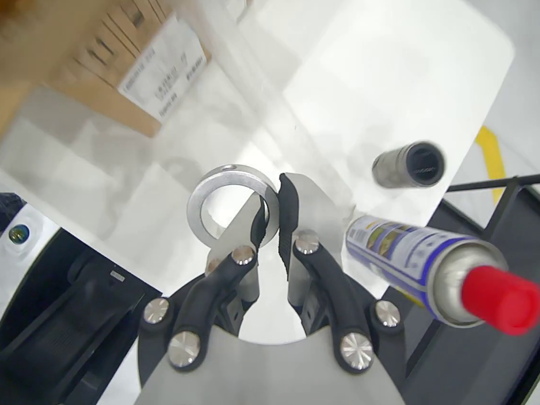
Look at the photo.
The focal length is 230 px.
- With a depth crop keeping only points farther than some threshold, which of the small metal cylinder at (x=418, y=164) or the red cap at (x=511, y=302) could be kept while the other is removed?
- The small metal cylinder.
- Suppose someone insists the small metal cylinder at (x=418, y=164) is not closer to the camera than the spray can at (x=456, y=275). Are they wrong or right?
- Right.
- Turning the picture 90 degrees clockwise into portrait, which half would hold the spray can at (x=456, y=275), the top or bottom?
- Bottom.
